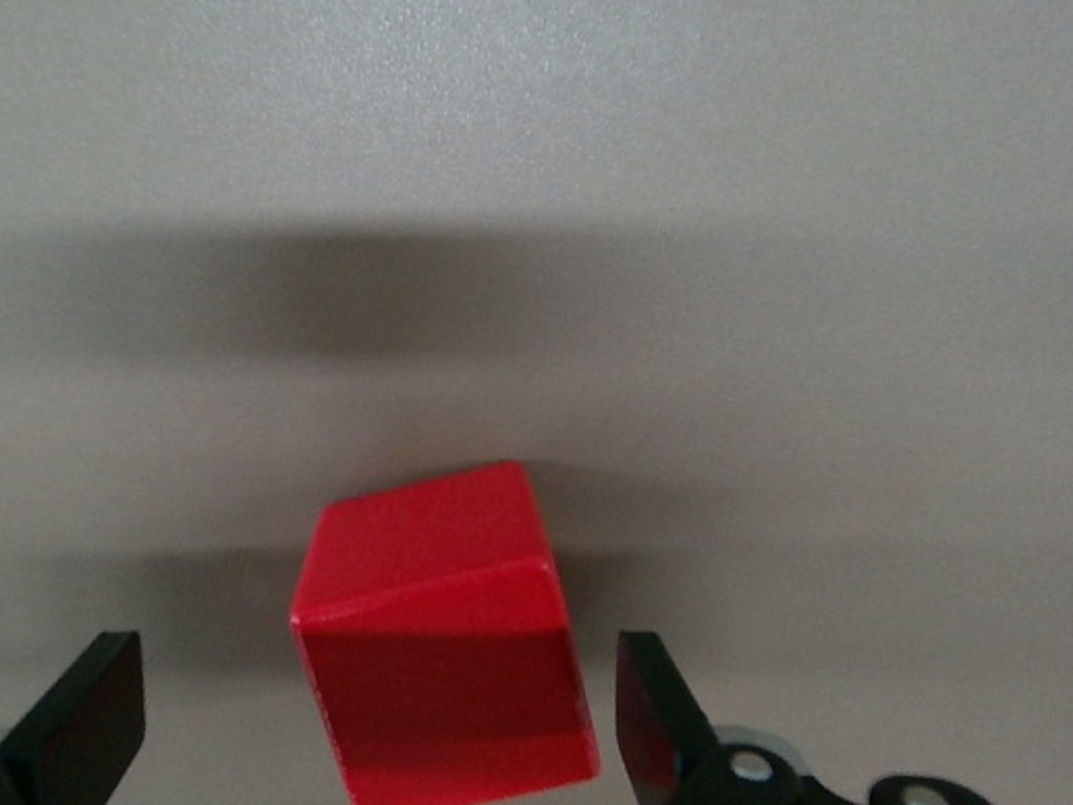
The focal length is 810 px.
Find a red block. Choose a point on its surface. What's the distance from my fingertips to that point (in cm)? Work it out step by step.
Where the fingertips would meet: at (381, 651), depth ≈ 16.4 cm
Red block: at (428, 608), depth ≈ 14.6 cm
Ahead = object depth - fingertip depth = 14.6 - 16.4 = -1.8 cm
Right of the fingertips ≈ 1.0 cm
Down from the fingertips ≈ -1.5 cm
Straight-line distance = √(ahead² + right² + down²) = √((-1.8)² + 1.0² + (-1.5)²) = 2.5 cm
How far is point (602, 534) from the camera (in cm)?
19.0
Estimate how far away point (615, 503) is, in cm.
18.8
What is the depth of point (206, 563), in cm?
19.0
